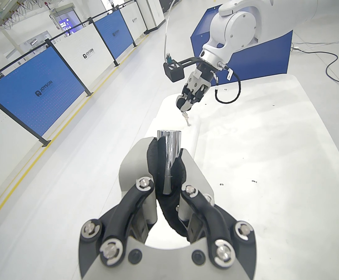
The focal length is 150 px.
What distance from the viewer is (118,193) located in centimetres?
125.6

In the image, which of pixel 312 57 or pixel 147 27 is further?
pixel 147 27

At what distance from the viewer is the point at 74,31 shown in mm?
3502

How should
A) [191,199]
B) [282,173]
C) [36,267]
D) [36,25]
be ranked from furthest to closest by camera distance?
1. [36,25]
2. [36,267]
3. [282,173]
4. [191,199]

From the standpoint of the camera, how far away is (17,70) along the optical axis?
2189 millimetres

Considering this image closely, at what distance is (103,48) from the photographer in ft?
12.889

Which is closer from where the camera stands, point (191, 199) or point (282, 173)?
point (191, 199)

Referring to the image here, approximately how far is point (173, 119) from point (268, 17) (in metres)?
0.445

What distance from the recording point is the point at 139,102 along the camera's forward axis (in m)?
2.298

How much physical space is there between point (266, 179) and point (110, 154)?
158.8 cm

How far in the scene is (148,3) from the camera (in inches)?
206.88

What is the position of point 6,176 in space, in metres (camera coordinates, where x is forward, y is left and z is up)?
(2.013, 2.440, -0.531)

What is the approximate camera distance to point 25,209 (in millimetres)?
1510

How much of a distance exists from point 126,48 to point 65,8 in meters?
2.157

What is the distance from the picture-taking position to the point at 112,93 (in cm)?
297.7

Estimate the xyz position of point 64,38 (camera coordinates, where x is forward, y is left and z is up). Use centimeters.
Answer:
(297.6, 210.5, 206.4)

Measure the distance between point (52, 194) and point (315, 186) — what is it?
2.101 metres
